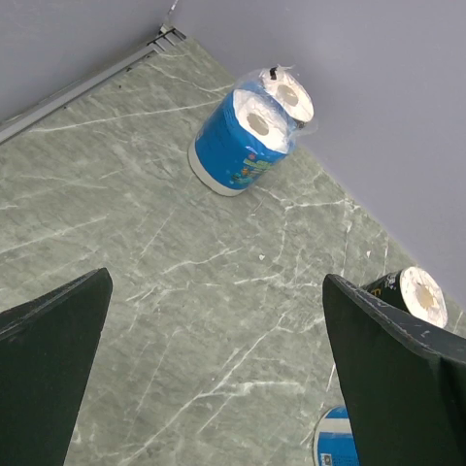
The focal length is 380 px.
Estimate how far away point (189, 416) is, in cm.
40.6
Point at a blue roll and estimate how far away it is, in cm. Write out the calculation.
Position in the image: (234, 149)
Endpoints: (201, 180), (275, 106)
Size in the image = sqrt((275 - 201)^2 + (180 - 106)^2) = 105 px
Real size: about 14.4 cm
Distance from the camera = focal length * real size / size in the image = 380 * 14.4 / 105 = 52.1 cm
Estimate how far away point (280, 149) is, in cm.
49.3
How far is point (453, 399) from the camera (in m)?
0.061
